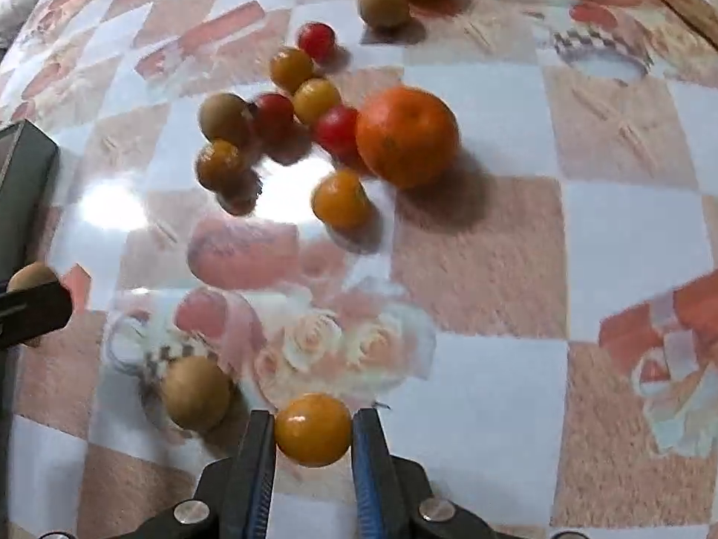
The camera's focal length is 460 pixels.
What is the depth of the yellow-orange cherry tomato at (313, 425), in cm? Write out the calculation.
True size ≈ 2.0 cm
Endpoints: (313, 393), (313, 468)
Apparent size = 468 − 393 = 75 px
Distance from the camera = focal length × true size ÷ apparent size = 460 × 2.0 ÷ 75 = 12.3 cm
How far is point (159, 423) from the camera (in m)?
0.183
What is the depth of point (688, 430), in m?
0.115
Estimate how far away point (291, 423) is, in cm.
11.7
